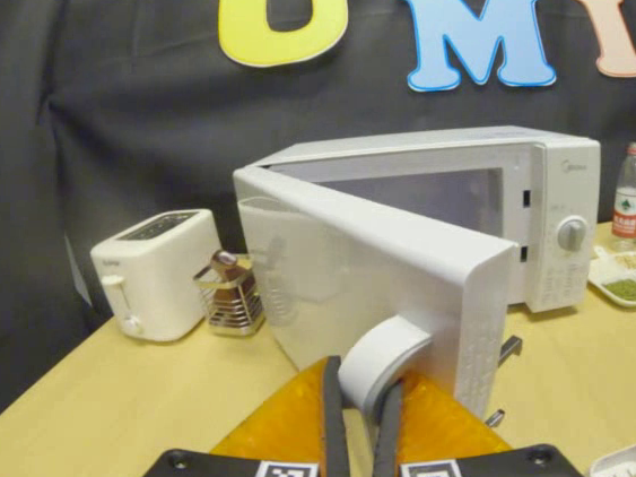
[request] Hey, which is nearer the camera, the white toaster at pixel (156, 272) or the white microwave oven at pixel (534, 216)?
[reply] the white microwave oven
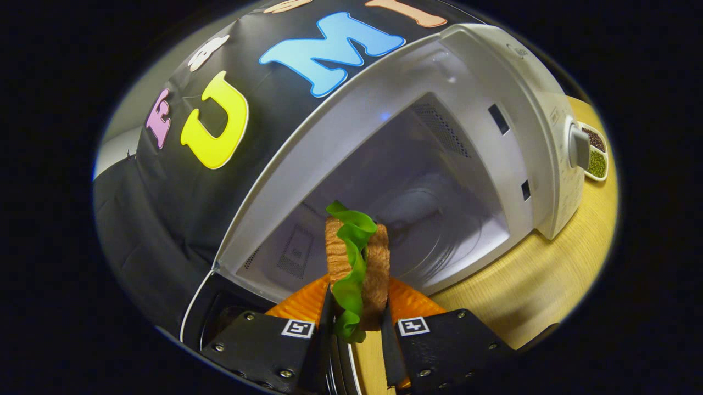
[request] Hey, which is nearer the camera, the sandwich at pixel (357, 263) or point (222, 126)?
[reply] the sandwich at pixel (357, 263)
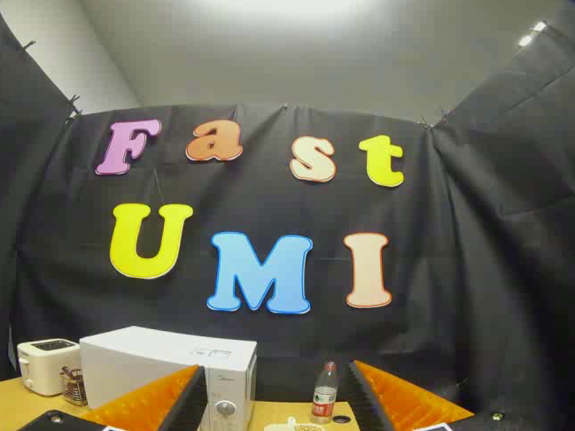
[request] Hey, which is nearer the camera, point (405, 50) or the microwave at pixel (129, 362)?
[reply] the microwave at pixel (129, 362)
